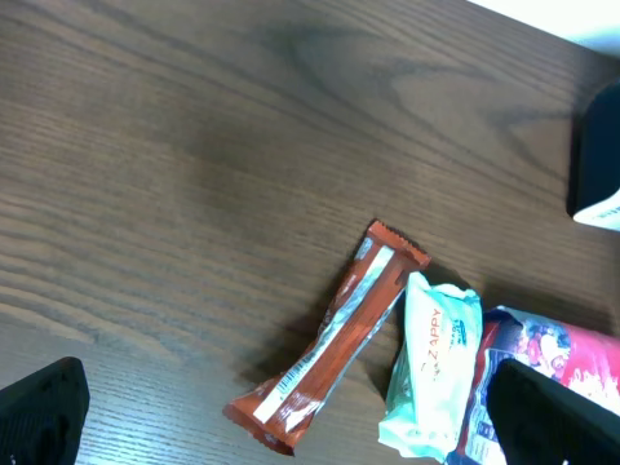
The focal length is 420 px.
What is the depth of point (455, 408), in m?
0.272
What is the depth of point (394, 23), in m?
0.350
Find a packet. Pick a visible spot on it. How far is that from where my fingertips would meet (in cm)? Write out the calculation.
Where the fingertips would meet: pixel (282, 381), depth ≈ 9.5 cm
Packet: pixel (274, 412), depth ≈ 25.4 cm
Forward = object depth - fingertip depth = 25.4 - 9.5 = 15.9 cm
Right of the fingertips ≈ -0.7 cm
Down from the fingertips ≈ 7.5 cm
Distance = sqrt(forward^2 + right^2 + down^2) = sqrt(15.9^2 + (-0.7)^2 + 7.5^2) = 17.6 cm
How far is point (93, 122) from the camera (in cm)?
29.4
